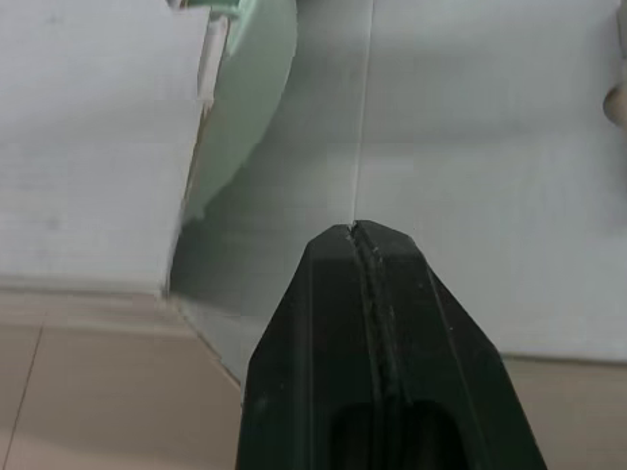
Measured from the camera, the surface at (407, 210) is 17cm away.
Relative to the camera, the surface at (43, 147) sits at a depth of 11cm.
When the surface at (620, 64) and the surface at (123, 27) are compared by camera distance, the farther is the surface at (620, 64).
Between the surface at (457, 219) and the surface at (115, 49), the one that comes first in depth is the surface at (115, 49).
